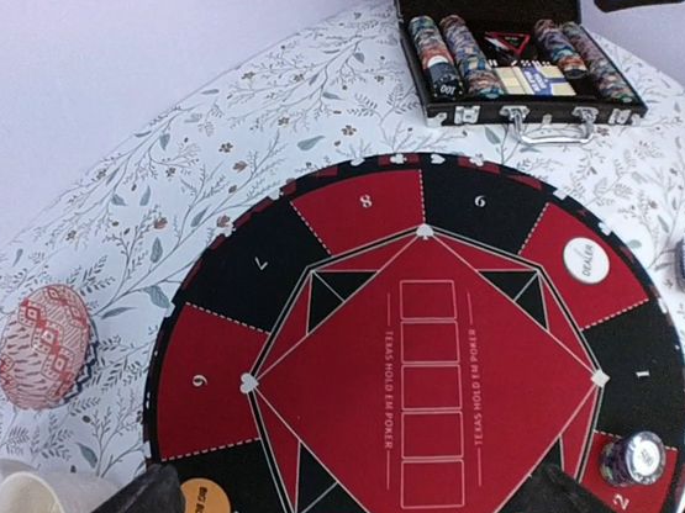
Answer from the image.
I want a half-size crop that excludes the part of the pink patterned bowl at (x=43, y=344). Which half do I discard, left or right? left
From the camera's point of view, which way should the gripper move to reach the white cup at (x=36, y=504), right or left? left
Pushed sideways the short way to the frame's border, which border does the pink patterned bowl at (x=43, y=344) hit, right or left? left
